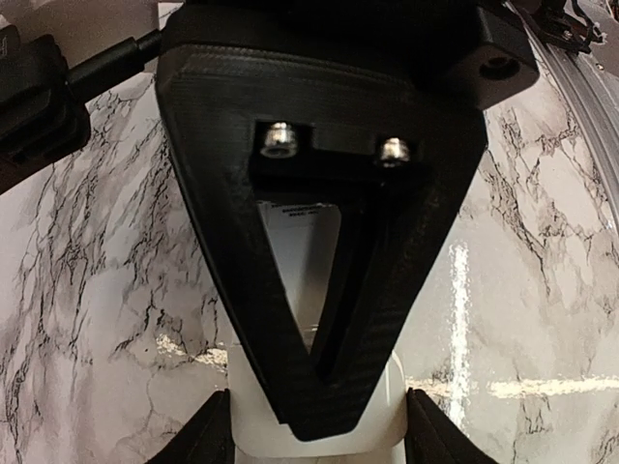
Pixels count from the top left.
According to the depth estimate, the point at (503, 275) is 12.7 centimeters from the camera.
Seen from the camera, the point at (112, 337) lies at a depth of 11.8 centimeters.
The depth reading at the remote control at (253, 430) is 8.5 centimeters.
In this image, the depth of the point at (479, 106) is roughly 6.2 centimeters.
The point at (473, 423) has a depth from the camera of 10.0 centimeters.
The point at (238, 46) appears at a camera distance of 4.5 centimeters.
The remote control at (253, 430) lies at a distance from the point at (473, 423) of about 8.1 centimeters.
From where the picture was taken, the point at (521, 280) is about 12.5 centimeters away.
